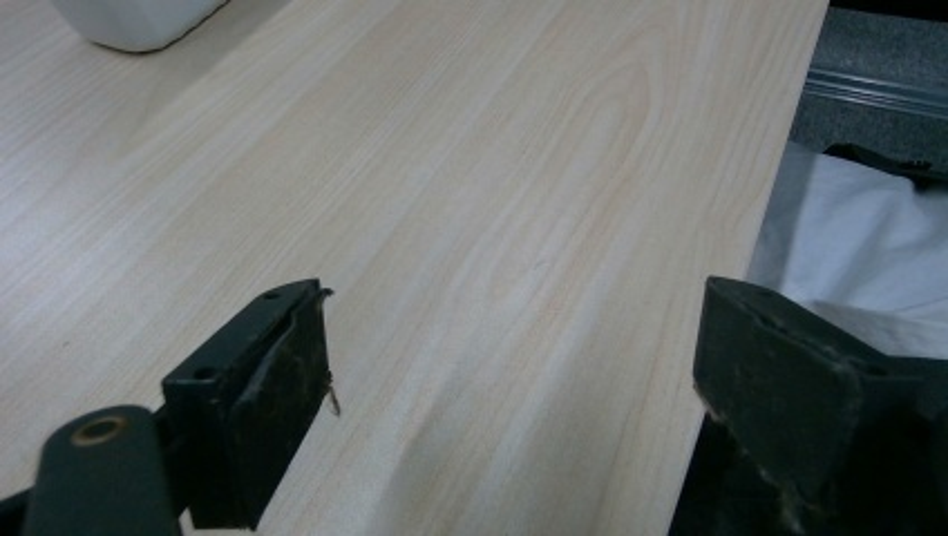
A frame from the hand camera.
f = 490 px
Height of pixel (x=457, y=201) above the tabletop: 0 in
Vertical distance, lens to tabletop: 5 in
